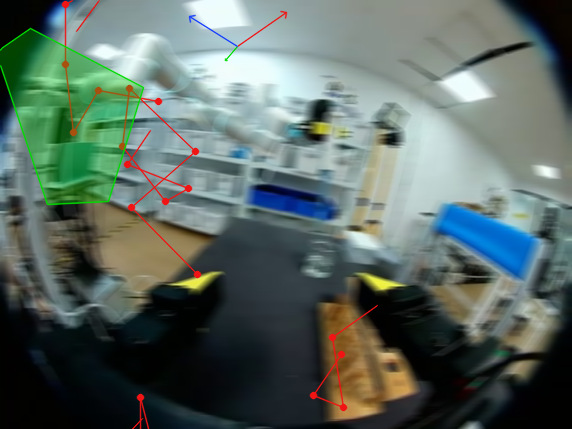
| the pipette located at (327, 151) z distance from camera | 1.2ft |
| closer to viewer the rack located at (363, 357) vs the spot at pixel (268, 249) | the rack located at (363, 357) |
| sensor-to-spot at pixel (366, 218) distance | 7.9ft |
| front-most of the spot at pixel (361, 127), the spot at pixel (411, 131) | the spot at pixel (361, 127) |
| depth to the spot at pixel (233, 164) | 7.5ft |
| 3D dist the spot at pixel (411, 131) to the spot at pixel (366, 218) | 4.8ft |
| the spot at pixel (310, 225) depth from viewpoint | 7.4ft |
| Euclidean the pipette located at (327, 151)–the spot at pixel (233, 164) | 7.0ft |
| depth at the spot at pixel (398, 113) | 4.7ft |
